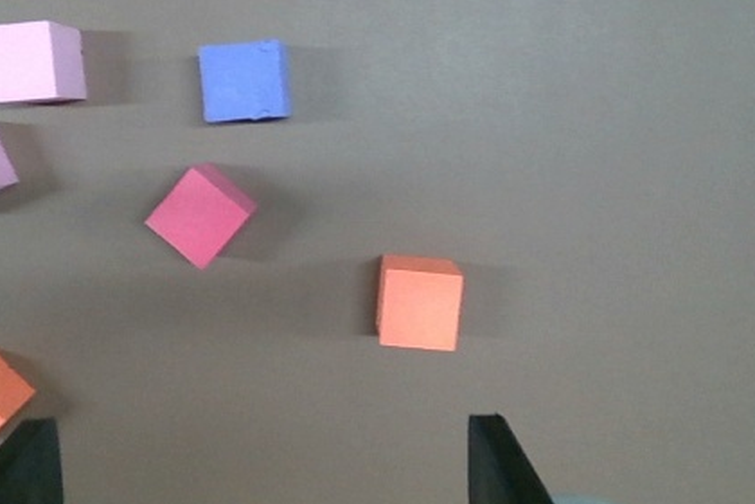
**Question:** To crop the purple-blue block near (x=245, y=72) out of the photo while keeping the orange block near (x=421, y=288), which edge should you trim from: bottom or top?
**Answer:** Top

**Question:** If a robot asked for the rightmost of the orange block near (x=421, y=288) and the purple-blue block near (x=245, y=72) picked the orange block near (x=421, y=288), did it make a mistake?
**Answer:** No

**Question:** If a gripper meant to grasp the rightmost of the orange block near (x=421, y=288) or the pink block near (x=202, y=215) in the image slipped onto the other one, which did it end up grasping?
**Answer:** The pink block

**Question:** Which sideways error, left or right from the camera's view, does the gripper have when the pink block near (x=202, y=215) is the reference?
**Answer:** Right

